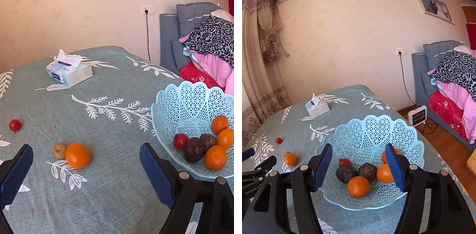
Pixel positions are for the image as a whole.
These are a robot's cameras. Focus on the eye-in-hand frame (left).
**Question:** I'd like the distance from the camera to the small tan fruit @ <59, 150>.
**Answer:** 22.0 centimetres from the camera.

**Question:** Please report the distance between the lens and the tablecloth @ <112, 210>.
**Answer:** Estimated at 16.7 centimetres.

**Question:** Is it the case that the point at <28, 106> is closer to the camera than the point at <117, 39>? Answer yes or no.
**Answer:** yes

